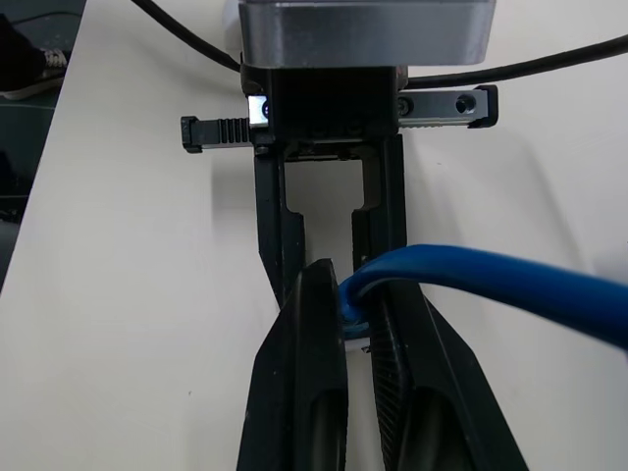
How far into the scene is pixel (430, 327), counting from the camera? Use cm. About 6.9 cm
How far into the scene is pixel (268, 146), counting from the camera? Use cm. About 12.1 cm
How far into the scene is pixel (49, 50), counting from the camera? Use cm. About 100.6 cm
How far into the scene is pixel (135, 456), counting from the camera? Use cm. About 13.1 cm
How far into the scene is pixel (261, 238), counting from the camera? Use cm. About 12.5 cm
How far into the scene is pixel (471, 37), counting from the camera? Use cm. About 6.4 cm
